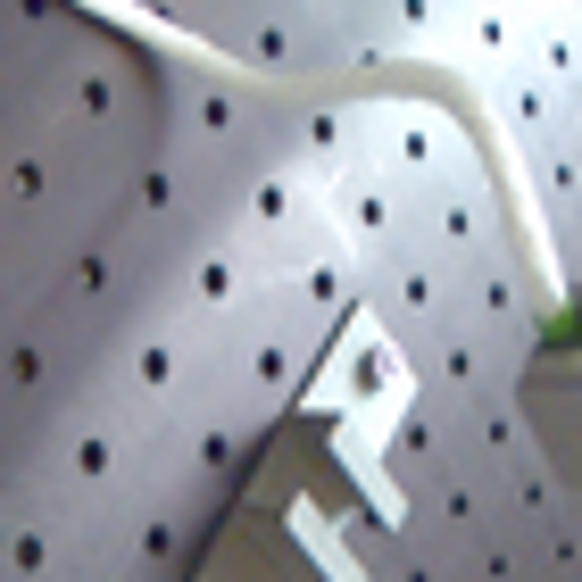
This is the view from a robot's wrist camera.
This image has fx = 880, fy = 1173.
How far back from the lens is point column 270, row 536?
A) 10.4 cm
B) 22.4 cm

B) 22.4 cm

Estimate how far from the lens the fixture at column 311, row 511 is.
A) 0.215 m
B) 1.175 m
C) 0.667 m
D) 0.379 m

A) 0.215 m

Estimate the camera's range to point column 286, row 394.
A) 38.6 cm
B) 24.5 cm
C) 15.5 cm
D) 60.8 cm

B) 24.5 cm

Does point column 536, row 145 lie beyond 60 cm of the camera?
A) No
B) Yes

A) No

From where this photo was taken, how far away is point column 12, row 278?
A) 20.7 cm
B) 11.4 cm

A) 20.7 cm

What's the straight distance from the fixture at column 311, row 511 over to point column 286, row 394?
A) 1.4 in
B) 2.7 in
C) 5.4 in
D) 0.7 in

A) 1.4 in

